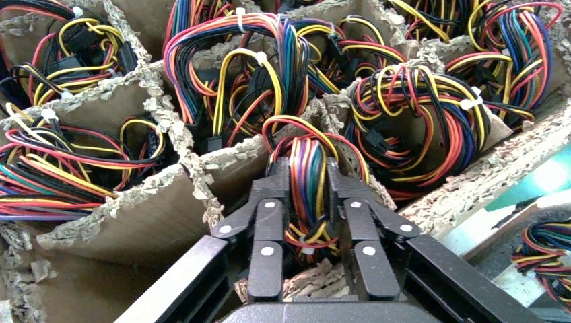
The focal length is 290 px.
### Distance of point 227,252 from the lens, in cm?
9.0

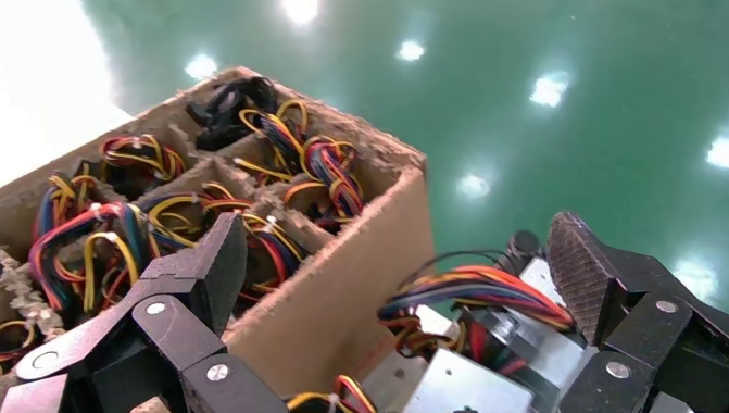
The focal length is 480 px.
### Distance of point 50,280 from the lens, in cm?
34.8

